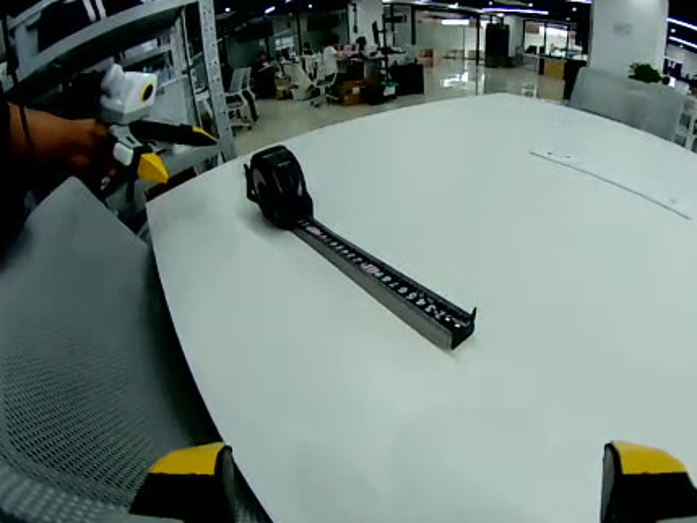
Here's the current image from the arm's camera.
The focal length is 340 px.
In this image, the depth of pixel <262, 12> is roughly 510.1 centimetres.
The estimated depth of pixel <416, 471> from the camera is 16.3 centimetres.
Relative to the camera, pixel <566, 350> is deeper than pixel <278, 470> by 3.0 centimetres.
